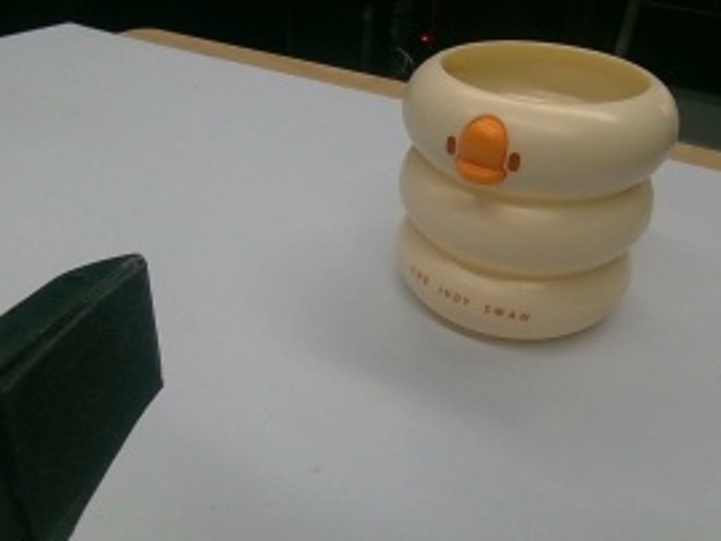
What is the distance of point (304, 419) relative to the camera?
20.6 centimetres

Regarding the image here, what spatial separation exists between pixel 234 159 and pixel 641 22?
56.56 inches

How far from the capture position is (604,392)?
215 mm

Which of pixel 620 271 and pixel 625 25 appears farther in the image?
pixel 625 25

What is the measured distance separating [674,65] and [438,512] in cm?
162.1

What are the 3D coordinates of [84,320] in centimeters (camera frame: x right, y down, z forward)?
(-3.2, 0.6, 7.0)

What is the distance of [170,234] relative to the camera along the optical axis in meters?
0.304

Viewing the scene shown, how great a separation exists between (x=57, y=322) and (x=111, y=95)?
45.6 cm

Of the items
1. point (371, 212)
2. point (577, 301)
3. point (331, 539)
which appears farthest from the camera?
point (371, 212)

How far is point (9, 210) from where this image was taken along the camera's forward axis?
1.052 feet

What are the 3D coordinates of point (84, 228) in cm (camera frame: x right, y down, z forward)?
(-14.1, -2.1, 30.6)

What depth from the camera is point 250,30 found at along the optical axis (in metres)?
1.508

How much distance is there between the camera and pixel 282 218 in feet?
1.045

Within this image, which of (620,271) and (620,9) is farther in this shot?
(620,9)

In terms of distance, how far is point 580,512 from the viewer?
0.176m

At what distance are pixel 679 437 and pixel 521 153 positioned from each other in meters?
0.114

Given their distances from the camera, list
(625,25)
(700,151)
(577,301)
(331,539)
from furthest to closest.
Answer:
(625,25), (700,151), (577,301), (331,539)

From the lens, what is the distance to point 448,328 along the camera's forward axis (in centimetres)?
24.5

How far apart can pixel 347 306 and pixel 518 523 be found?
4.54 inches

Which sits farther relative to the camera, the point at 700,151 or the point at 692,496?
the point at 700,151

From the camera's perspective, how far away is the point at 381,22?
73.62 inches

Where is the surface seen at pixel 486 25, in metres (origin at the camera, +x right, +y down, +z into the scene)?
(0.393, -0.763, 1.773)

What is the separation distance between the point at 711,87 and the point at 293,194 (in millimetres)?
1508
